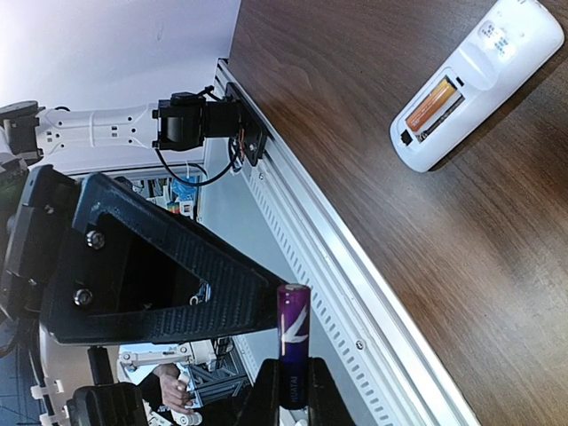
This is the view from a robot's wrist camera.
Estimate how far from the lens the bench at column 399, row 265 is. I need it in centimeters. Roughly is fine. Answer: 24
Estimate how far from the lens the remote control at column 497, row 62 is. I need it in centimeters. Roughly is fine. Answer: 12
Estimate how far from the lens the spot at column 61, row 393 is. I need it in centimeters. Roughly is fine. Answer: 10
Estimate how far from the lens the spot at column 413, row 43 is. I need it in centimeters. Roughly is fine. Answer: 19
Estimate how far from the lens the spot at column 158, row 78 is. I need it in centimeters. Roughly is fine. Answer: 58
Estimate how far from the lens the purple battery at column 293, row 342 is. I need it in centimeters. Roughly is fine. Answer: 8
